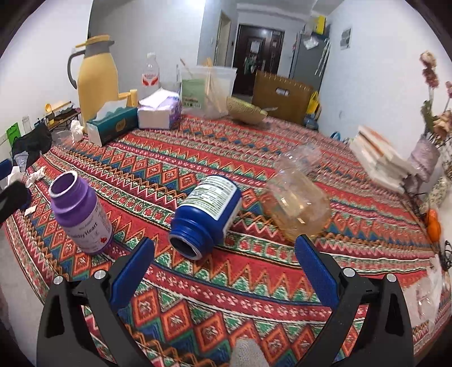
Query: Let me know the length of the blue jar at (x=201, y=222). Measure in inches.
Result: 4.1 in
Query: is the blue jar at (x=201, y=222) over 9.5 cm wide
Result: No
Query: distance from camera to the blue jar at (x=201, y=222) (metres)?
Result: 0.169 m
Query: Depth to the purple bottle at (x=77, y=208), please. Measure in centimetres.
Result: 12.9 cm
